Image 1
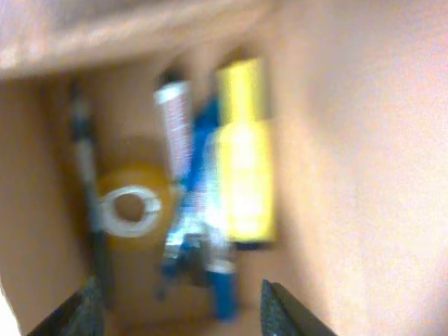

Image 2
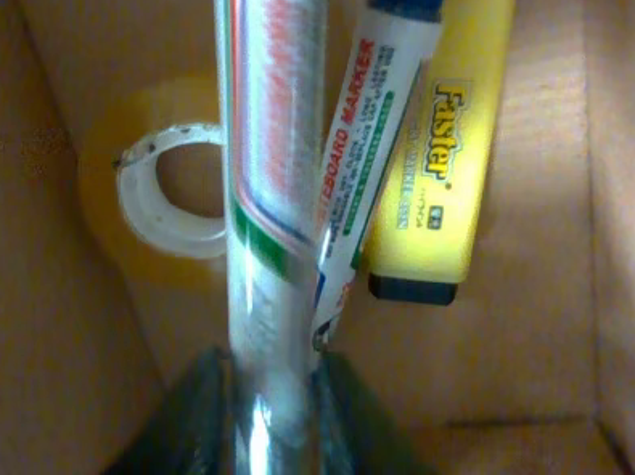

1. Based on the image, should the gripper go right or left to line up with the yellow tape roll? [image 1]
left
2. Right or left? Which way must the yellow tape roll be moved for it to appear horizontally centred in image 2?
right
